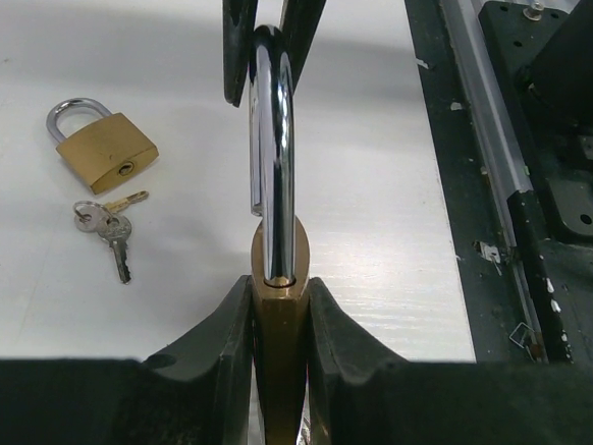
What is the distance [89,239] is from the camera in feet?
0.577

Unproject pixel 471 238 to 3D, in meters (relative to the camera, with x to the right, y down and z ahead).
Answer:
(0.099, 0.009, 0.225)

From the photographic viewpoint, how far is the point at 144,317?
0.531 feet

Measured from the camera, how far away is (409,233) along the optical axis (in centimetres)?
20.0

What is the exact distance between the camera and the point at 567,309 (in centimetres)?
18.9

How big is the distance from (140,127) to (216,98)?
0.152 feet

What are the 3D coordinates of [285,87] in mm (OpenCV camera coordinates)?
(-2, -31, 93)

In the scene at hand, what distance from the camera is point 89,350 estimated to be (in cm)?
15.2

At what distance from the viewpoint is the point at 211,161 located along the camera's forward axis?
20.6 cm

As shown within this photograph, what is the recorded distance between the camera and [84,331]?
0.511 ft

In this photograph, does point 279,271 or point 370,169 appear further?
point 370,169

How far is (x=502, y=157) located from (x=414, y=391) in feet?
0.792

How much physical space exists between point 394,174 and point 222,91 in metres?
0.110

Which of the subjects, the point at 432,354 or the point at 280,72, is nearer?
the point at 280,72

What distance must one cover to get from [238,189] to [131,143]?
0.056 m

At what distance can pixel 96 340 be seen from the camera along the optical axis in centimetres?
15.5

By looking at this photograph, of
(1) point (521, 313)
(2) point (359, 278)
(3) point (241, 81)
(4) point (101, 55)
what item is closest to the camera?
(3) point (241, 81)

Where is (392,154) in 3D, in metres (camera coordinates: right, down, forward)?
(0.054, -0.038, 0.226)

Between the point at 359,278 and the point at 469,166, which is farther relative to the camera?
the point at 469,166

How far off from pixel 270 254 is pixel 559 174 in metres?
0.199

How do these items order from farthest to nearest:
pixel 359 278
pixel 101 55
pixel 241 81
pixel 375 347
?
1. pixel 101 55
2. pixel 359 278
3. pixel 241 81
4. pixel 375 347

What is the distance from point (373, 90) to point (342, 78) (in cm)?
2.0

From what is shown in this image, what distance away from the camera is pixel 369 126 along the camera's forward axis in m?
0.234
